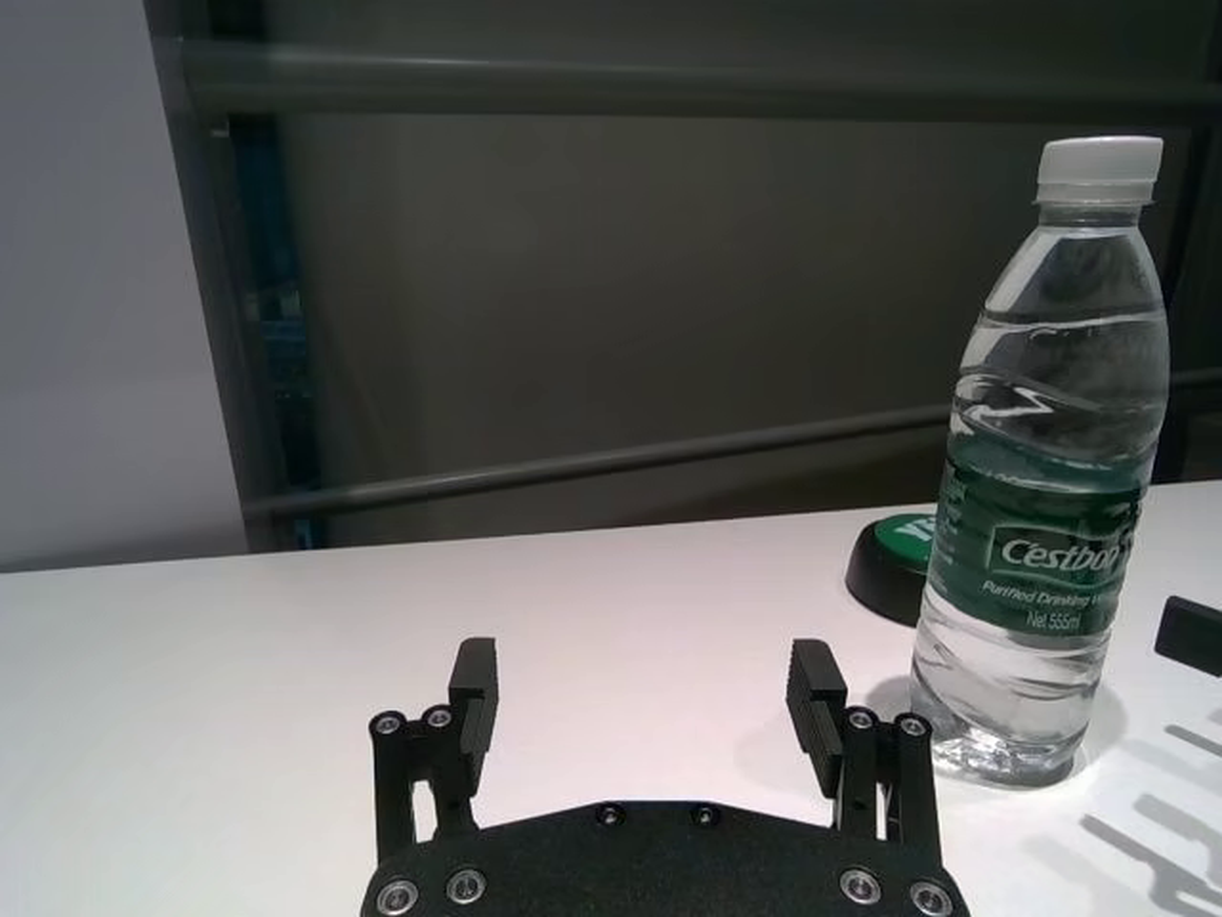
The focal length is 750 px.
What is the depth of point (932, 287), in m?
1.045
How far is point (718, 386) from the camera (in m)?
1.000
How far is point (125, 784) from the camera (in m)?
0.293
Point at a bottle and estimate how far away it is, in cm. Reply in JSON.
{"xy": [1058, 409], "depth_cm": 23.1}
